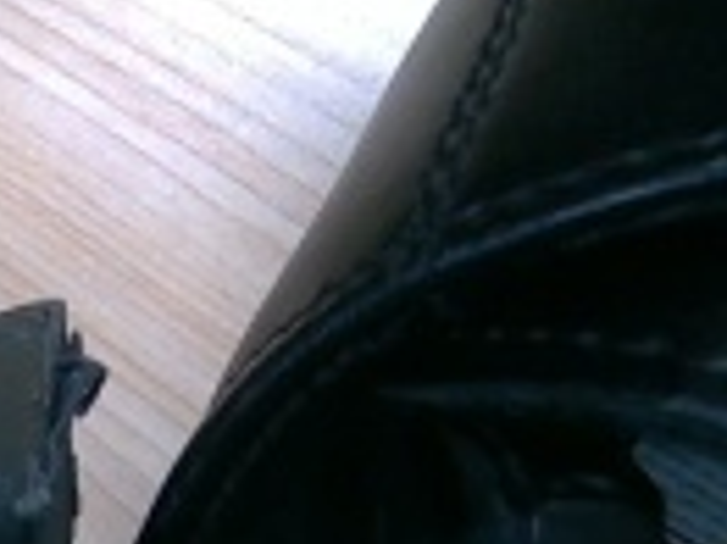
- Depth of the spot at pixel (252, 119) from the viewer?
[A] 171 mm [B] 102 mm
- A
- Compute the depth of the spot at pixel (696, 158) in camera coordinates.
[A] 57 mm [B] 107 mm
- A
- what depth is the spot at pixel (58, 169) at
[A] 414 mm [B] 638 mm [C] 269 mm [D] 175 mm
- D
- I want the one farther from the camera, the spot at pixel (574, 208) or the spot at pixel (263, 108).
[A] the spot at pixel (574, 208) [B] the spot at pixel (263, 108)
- B
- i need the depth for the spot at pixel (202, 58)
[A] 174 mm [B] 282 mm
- A
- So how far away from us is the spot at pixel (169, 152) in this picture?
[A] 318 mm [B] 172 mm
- B
